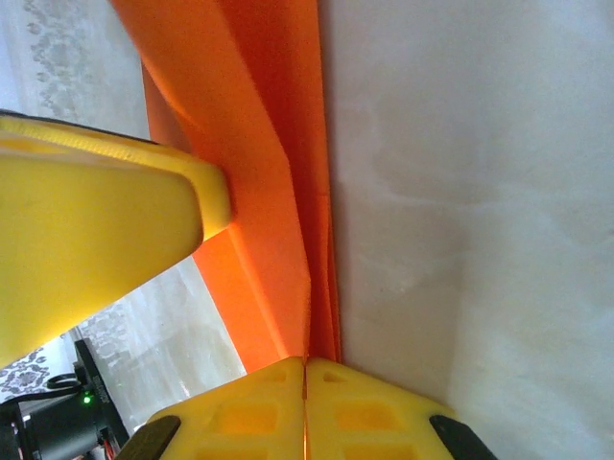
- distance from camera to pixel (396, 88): 62 millimeters
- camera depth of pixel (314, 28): 70 millimeters
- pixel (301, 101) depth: 75 millimeters
